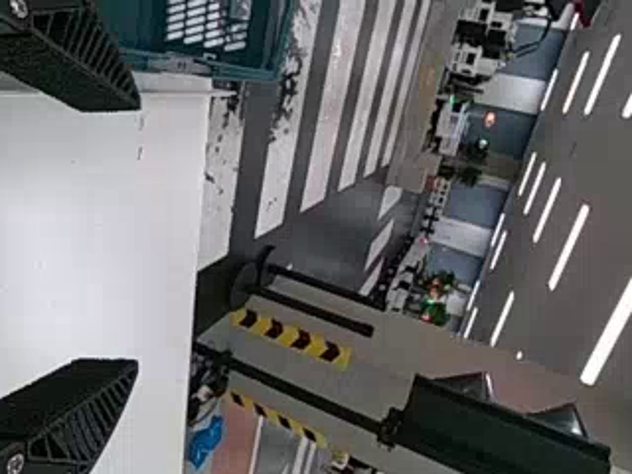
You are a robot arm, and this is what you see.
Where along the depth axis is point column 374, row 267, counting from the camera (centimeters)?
801.6 cm

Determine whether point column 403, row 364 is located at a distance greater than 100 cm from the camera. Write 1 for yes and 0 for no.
1

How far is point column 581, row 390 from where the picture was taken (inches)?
107.2 in

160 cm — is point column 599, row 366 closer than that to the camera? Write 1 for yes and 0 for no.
0

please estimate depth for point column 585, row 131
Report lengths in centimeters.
701.4 cm

